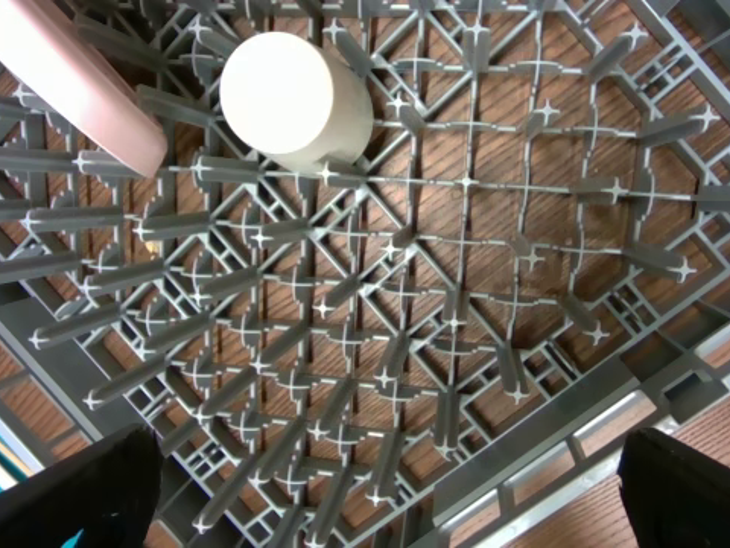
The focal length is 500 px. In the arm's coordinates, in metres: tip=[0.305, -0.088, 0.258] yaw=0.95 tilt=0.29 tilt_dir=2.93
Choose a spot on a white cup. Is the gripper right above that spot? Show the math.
White cup: pixel (297, 108)
Going straight down, the gripper lands at: (436, 264)
Gap right in the picture ≈ -0.065 m
Gap up in the picture ≈ 0.090 m
Picture right, in the arm's axes = (cos(yaw), sin(yaw)) = (cos(0.95), sin(0.95)) = (0.582, 0.813)
Picture up, in the arm's axes = (-sin(yaw), cos(yaw)) = (-0.813, 0.582)
Move = gap right × picture right + gap up × picture up = -0.065 × (0.582, 0.813) + 0.090 × (-0.813, 0.582) = (-0.111, 0.000) m
Target = tip + move = (0.305, -0.088) + (-0.111, 0.000) = (0.194, -0.088) m
Length of the move = √((-0.111)² + 0.000²) = 0.111 m
Lined up (within 0.02 m)? 0.111 ≥ 0.02, so no
